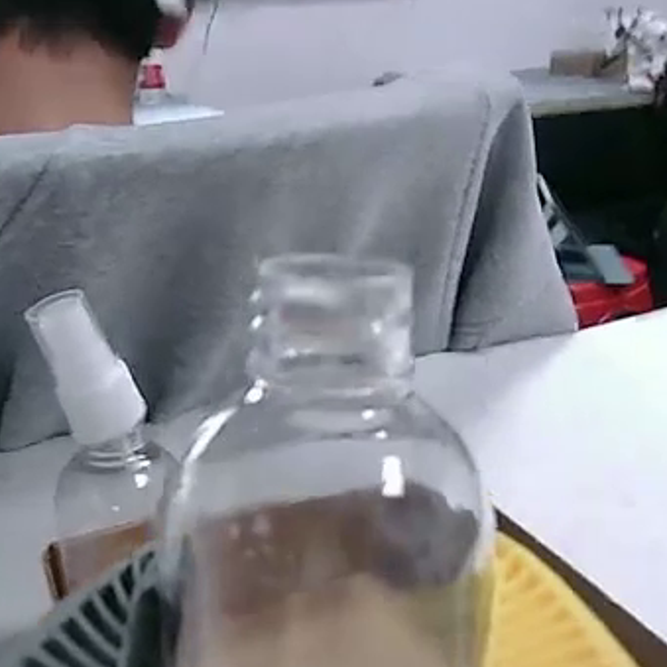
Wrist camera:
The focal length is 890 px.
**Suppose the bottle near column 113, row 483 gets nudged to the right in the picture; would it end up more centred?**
yes

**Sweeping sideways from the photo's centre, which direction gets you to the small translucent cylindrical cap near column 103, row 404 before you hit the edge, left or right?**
left

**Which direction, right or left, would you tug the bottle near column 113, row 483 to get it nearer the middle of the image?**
right

